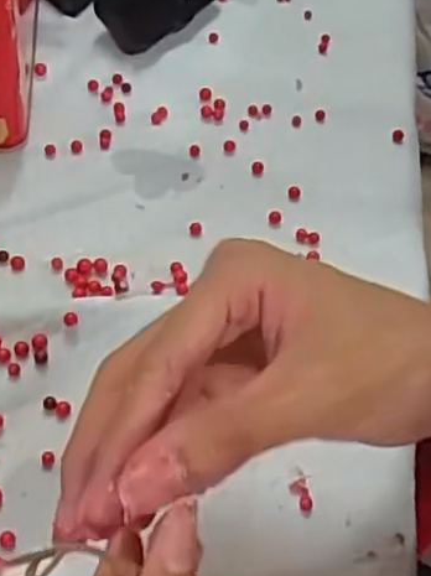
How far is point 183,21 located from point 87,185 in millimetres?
171

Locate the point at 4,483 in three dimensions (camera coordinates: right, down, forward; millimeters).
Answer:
(-93, 86, 351)

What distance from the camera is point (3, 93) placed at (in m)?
0.429

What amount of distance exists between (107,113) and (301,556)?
28.6cm

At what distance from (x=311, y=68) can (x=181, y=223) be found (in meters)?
0.178

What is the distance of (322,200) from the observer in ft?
1.551

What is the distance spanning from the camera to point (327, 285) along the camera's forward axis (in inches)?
9.92

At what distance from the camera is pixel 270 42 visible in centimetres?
56.4

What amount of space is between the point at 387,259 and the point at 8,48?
0.240m

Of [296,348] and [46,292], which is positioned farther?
[46,292]

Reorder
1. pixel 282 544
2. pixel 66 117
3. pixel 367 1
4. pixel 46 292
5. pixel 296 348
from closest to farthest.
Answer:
pixel 296 348 → pixel 282 544 → pixel 46 292 → pixel 66 117 → pixel 367 1

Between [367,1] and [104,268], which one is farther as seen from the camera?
[367,1]

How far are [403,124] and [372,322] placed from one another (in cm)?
30.7

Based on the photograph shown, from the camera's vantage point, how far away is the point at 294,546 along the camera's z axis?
1.129ft

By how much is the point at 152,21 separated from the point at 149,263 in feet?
0.686

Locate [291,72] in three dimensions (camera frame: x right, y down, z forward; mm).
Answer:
(53, -150, 539)

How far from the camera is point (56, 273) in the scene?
415mm

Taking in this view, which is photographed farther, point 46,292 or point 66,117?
point 66,117

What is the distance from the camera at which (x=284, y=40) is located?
570 mm

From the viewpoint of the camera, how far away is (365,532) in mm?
352

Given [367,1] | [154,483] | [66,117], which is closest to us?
[154,483]

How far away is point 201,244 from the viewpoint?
17.16 inches

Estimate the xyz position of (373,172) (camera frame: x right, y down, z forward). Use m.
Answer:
(0.099, -0.072, 0.493)
